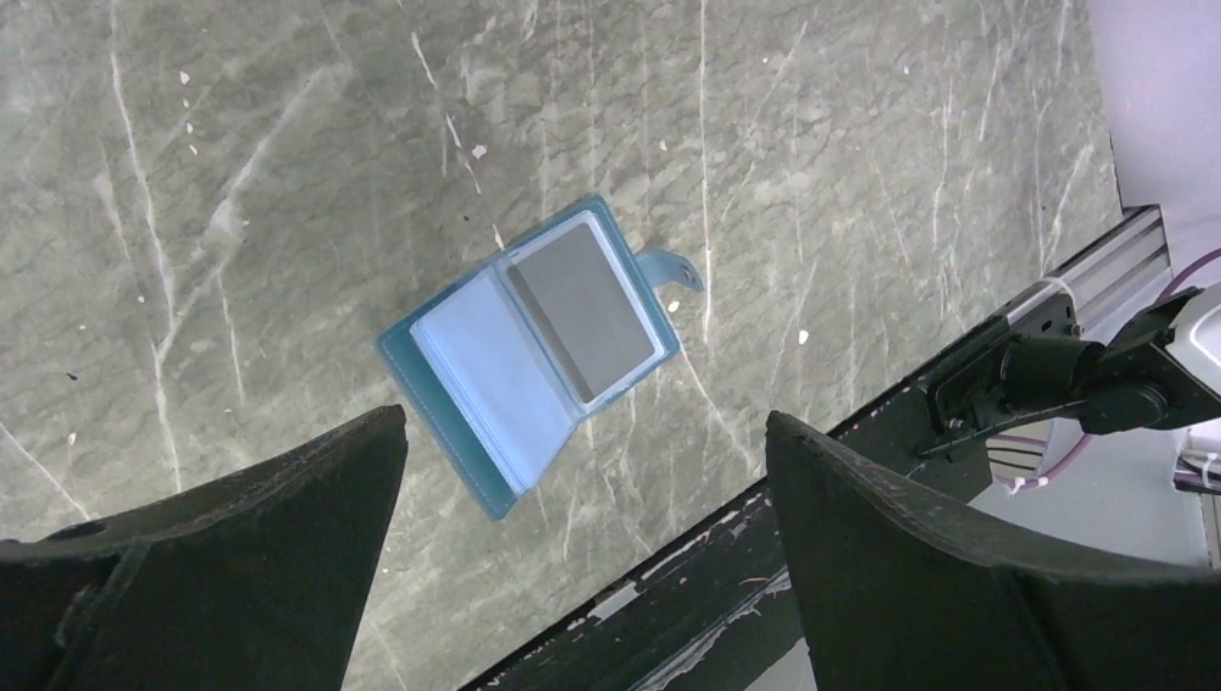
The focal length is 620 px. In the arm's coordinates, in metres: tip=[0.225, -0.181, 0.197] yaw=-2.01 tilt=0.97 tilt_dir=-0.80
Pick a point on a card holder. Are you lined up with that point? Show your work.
Card holder: pixel (540, 337)
Spot straight below the gripper: (447, 385)
Error right in the picture ≈ 0.055 m
Error up in the picture ≈ 0.022 m
Picture right, in the arm's axes = (cos(yaw), sin(yaw)) = (cos(-2.01), sin(-2.01)) = (-0.425, -0.905)
Picture up, in the arm's axes = (-sin(yaw), cos(yaw)) = (0.905, -0.425)
Move = error right · picture right + error up · picture up = 0.055 · (-0.425, -0.905) + 0.022 · (0.905, -0.425) = (-0.003, -0.059) m
Target = tip + move = (0.225, -0.181) + (-0.003, -0.059) = (0.222, -0.240) m
Length of the move = √((-0.003)² + (-0.059)²) = 0.059 m
Lined up (within 0.02 m)? 0.059 ≥ 0.02, so no
